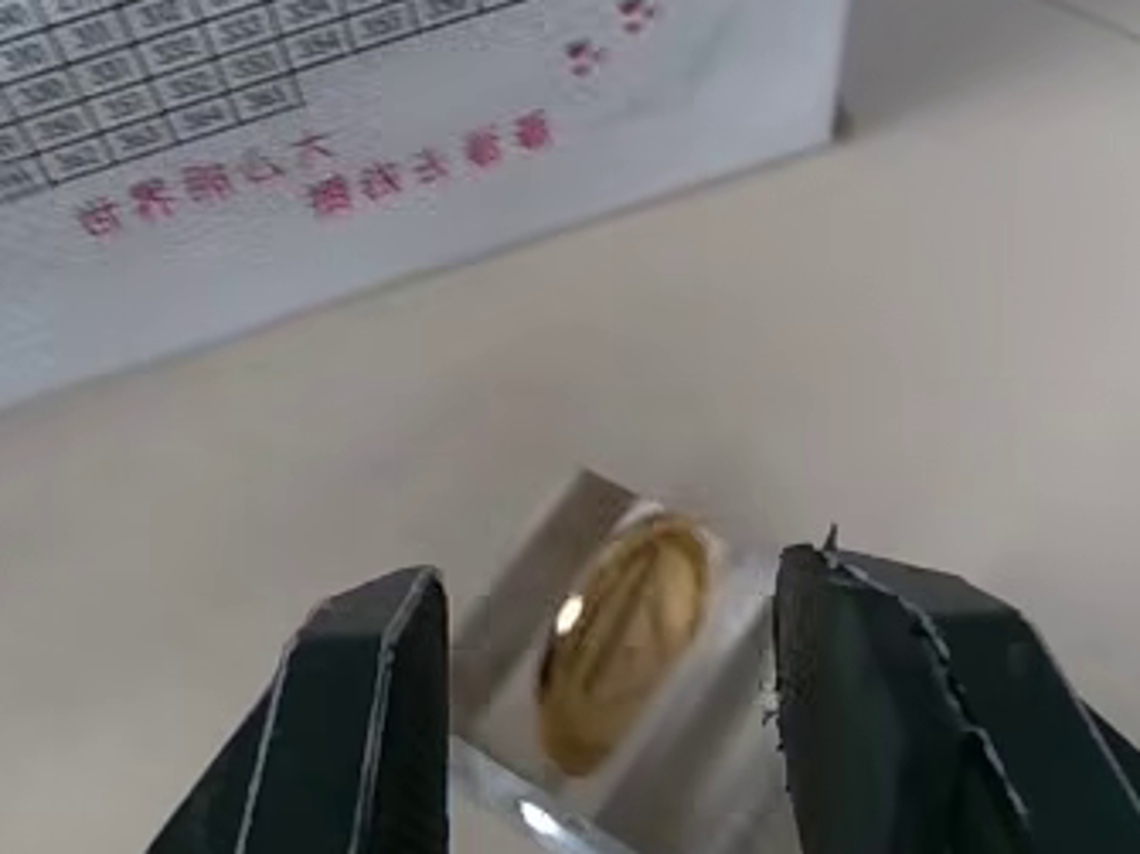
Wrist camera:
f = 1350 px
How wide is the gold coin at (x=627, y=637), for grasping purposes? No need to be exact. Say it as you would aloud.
One centimetre
